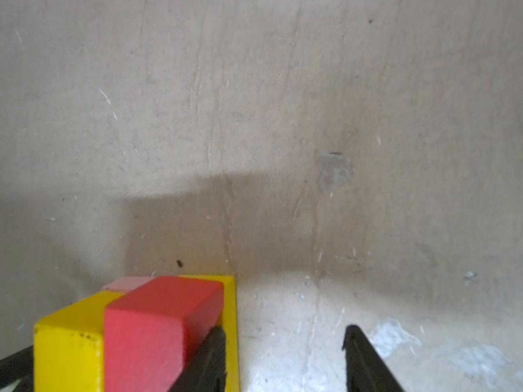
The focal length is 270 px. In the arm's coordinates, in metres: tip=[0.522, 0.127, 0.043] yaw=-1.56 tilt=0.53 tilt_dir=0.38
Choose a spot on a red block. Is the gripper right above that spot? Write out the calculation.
Red block: at (160, 321)
Spot straight below the gripper: (292, 310)
Offset right in the image ≈ -0.033 m
Offset up in the image ≈ 0.012 m (measured in the arm's xy plane; from this camera angle, the point appears below the landing spot)
Image right, in the arm's axes = (cos(yaw), sin(yaw)) = (cos(-1.56), sin(-1.56)) = (0.011, -1.000)
Image up, in the arm's axes = (-sin(yaw), cos(yaw)) = (1.000, 0.011)
Move = offset right × image right + offset up × image up = -0.033 × (0.011, -1.000) + 0.012 × (1.000, 0.011) = (0.012, 0.033) m
Target = tip + move = (0.522, 0.127) + (0.012, 0.033) = (0.534, 0.160) m
Length of the move = √(0.012² + 0.033²) = 0.035 m
Lined up (within 0.02 m)? 0.035 ≥ 0.02, so no
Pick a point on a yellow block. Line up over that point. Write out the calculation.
Yellow block: at (69, 333)
Spot straight below the gripper: (292, 310)
Offset right in the image ≈ -0.068 m
Offset up in the image ≈ 0.006 m (measured in the arm's xy plane; from this camera angle, the point appears below the landing spot)
Image right, in the arm's axes = (cos(yaw), sin(yaw)) = (cos(-1.56), sin(-1.56)) = (0.011, -1.000)
Image up, in the arm's axes = (-sin(yaw), cos(yaw)) = (1.000, 0.011)
Move = offset right × image right + offset up × image up = -0.068 × (0.011, -1.000) + 0.006 × (1.000, 0.011) = (0.005, 0.068) m
Target = tip + move = (0.522, 0.127) + (0.005, 0.068) = (0.527, 0.195) m
Length of the move = √(0.005² + 0.068²) = 0.068 m
Already lined up (within 0.02 m)? 0.068 ≥ 0.02, so no
